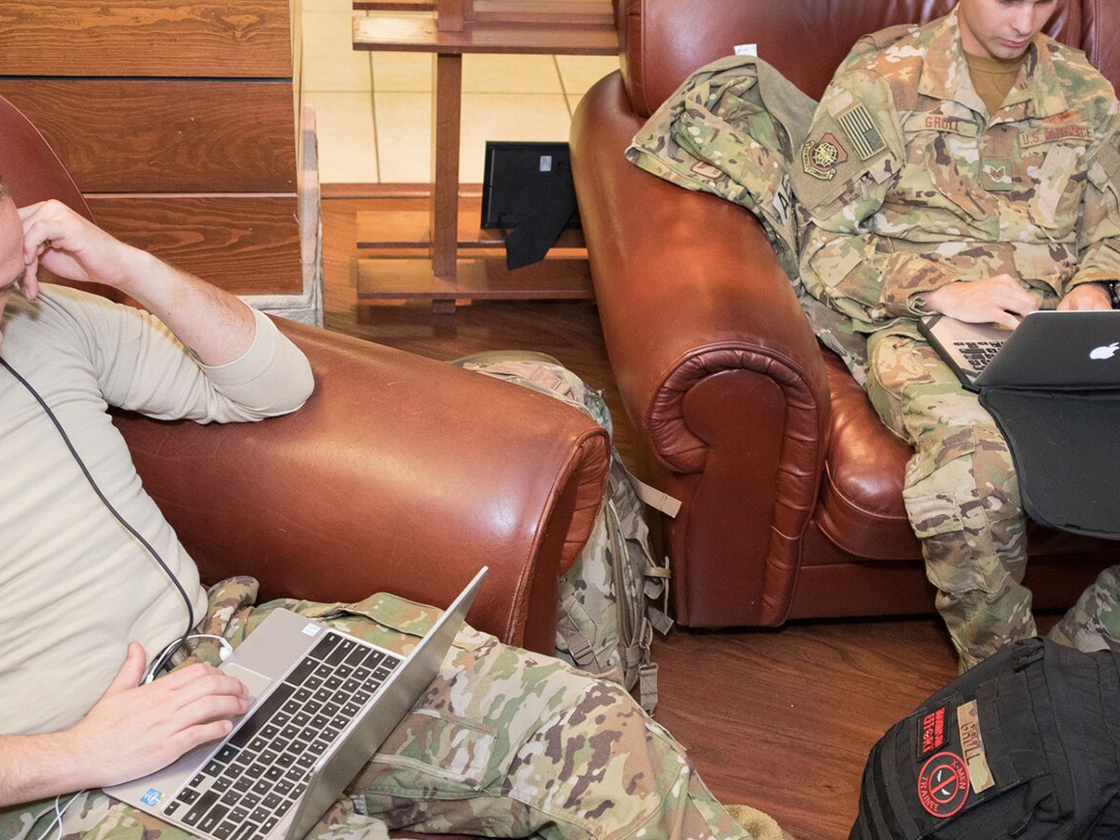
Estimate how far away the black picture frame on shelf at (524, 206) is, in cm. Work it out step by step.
Edges: (518, 141), (518, 268)
Real span ≈ 27.2 cm
Span in pixels = 268 - 141 = 127 px
Focal length ≈ 1380 px
Depth = focal length × real span / span in pixels = 1380 × 27.2 / 127 = 295.6 cm
